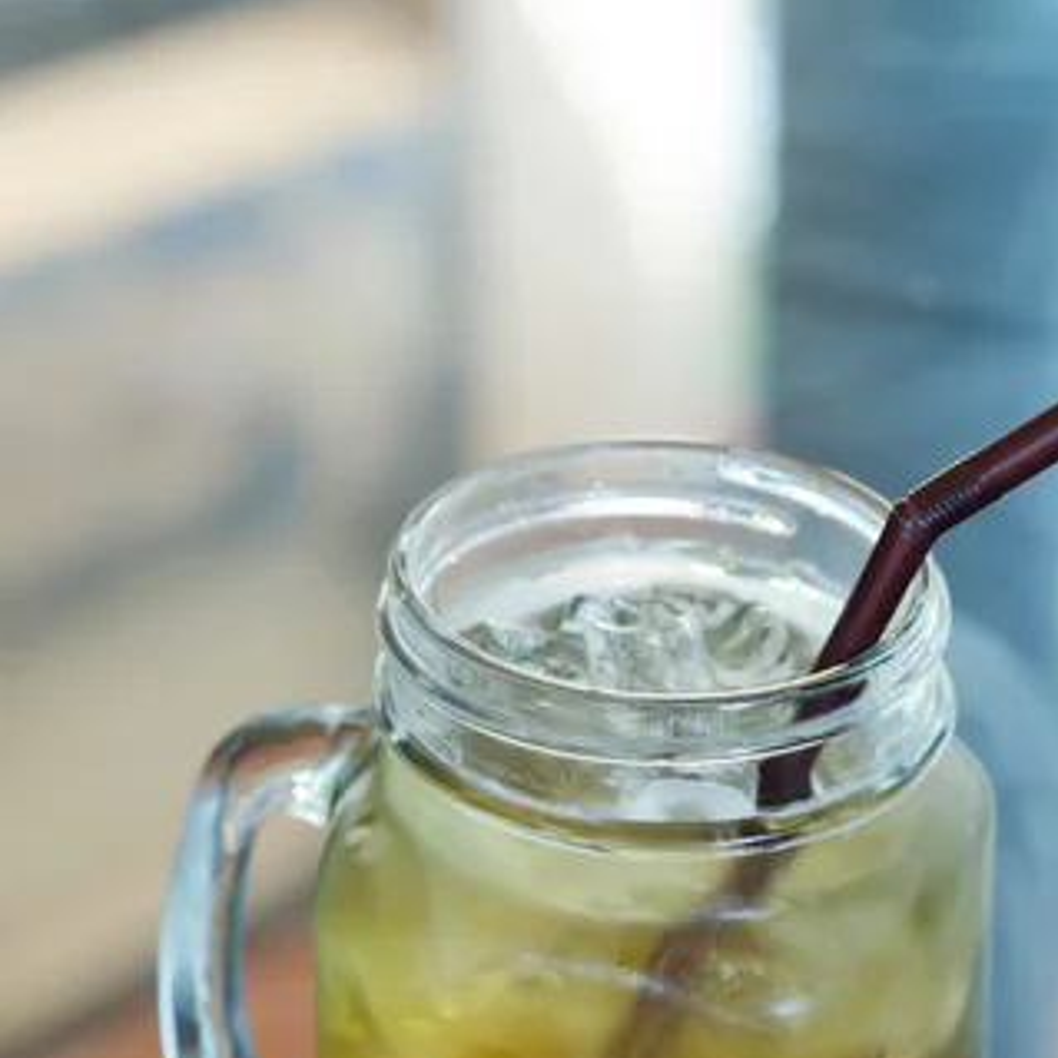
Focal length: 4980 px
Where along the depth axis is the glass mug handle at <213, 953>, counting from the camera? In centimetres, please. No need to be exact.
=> Looks like 63 centimetres.
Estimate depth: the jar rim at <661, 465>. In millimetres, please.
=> I'd say 644 millimetres.
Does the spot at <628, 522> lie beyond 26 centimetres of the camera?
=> Yes
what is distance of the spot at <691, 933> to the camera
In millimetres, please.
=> That's 584 millimetres.
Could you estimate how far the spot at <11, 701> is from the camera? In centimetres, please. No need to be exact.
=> Close to 81 centimetres.
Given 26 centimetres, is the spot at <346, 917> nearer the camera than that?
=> No
